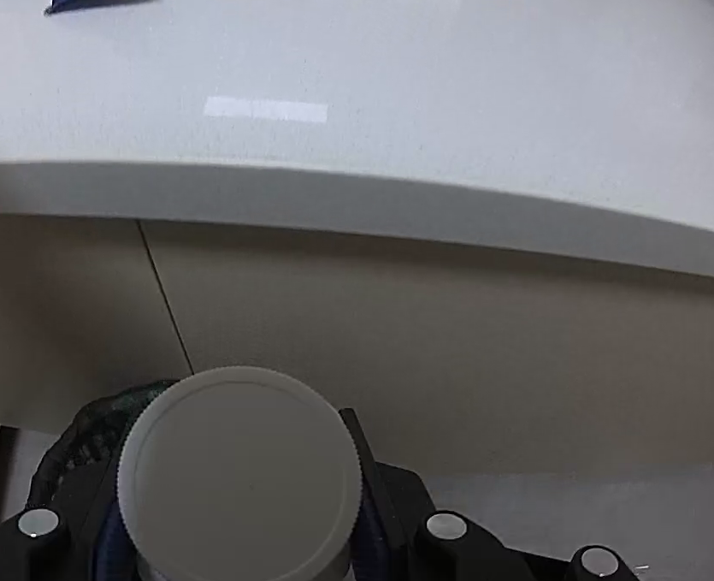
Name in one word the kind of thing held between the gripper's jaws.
Container
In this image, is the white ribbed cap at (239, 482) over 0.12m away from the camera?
No.
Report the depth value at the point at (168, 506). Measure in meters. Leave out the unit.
0.067
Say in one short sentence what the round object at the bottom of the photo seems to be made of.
The round top seems to be made of plastic.
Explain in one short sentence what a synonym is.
A synonym is a word that means the same or nearly the same as another word.
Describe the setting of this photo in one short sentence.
It is an indoor space with a glossy white counter above beige panels.
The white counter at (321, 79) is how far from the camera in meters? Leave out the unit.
0.216
